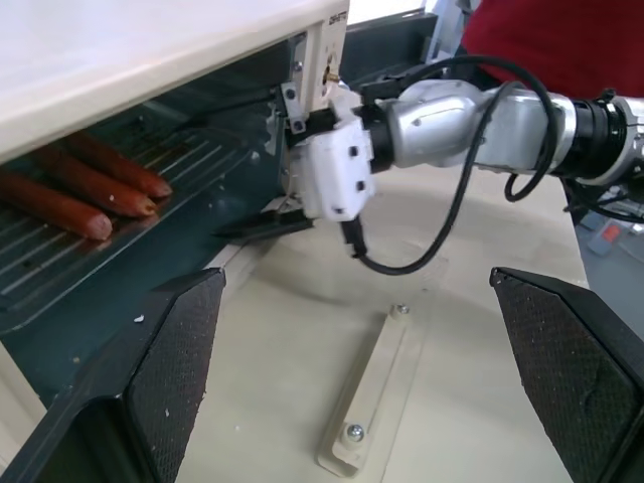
1. Work out how much farther the point at <575, 247> lies from the camera than the point at <10, 145> does. (in millimetres) Format: JSON
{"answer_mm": 317}
2. Depth of the point at <276, 149> from the viewer (millimetres)? Format: JSON
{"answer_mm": 324}
3. Relative to the camera, is the point at <380, 446> nearer than the point at <324, 44>? Format: JSON
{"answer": true}
4. Work out how far the point at <316, 281> is from the camera's viewpoint. (in millimetres) Format: JSON
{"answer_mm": 322}
5. Give the depth of the point at <261, 312> relative to the camera. (in millimetres) Format: JSON
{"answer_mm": 292}
6. Determine the distance from the point at <324, 44> to the point at <10, 145>. (in millimetres) Format: JSON
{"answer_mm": 232}
